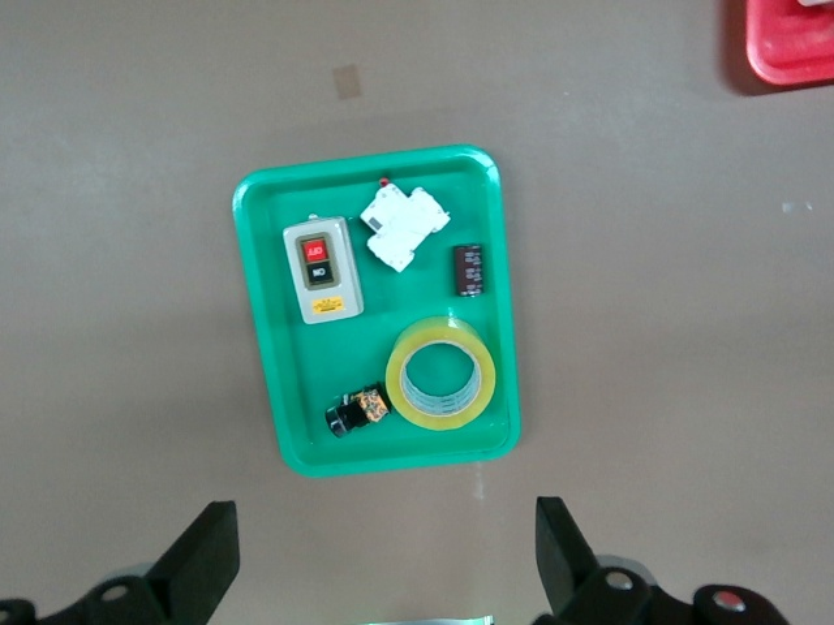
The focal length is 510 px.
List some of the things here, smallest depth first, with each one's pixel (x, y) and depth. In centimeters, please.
- red plastic tray: [789, 42]; 47.4 cm
- white circuit breaker: [400, 223]; 48.9 cm
- black cylindrical capacitor: [467, 258]; 50.4 cm
- yellow tape roll: [455, 410]; 52.2 cm
- green plastic tray: [306, 369]; 56.0 cm

